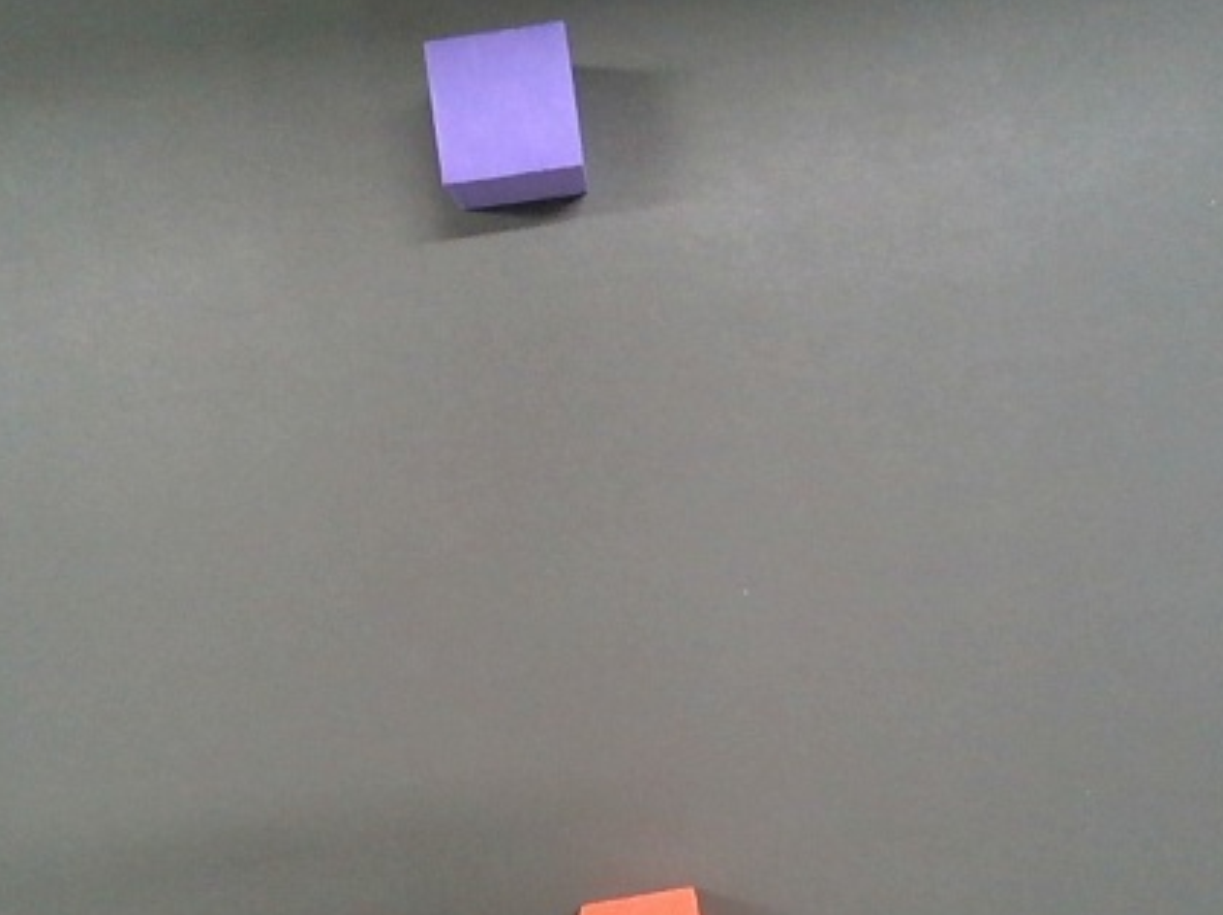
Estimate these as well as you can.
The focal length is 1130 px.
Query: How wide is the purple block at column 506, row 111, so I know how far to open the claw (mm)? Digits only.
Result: 61
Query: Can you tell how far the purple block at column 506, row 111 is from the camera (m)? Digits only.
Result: 0.481
